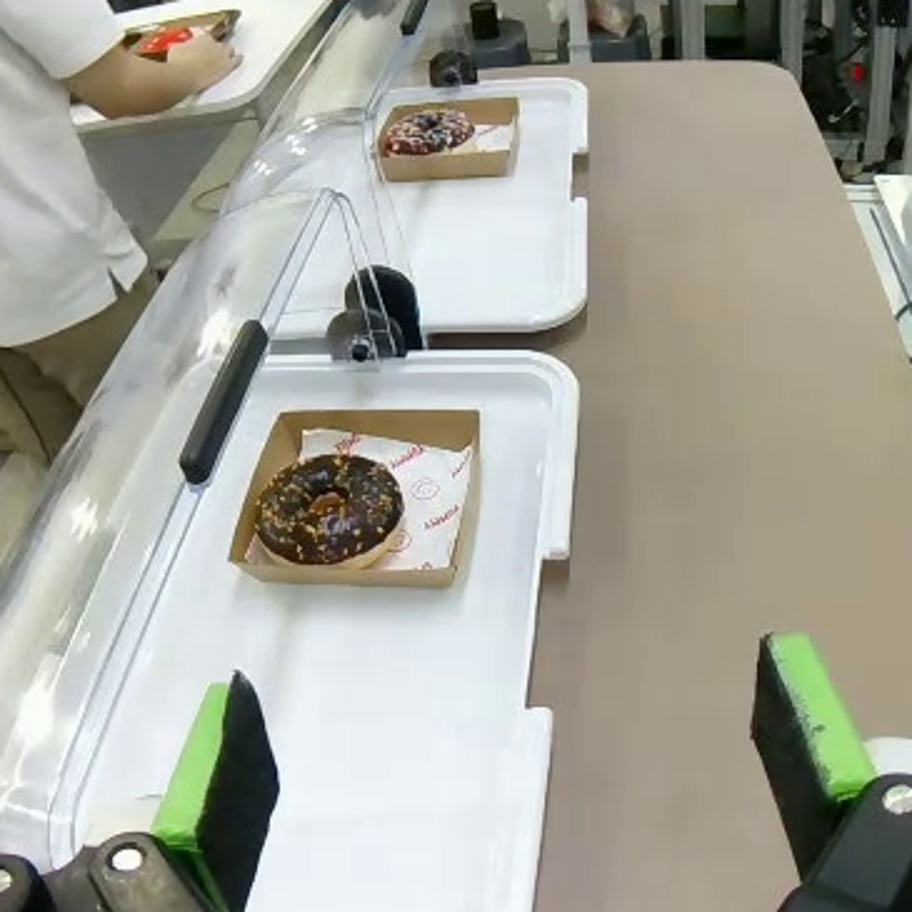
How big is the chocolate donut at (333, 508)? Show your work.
True size: about 9.0 cm
Opposite edges: (258, 510), (403, 510)
Size in the image = 403 - 258 = 145 px
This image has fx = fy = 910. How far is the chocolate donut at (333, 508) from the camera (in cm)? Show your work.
Distance = focal length * true size / size in the image = 910 * 9.0 / 145 = 56.5 cm
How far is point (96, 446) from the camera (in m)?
0.414
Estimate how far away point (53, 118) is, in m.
0.942
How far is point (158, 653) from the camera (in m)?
0.523
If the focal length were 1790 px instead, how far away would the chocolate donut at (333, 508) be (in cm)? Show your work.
Distance = focal length * true size / size in the image = 1790 * 9.0 / 145 = 111.1 cm
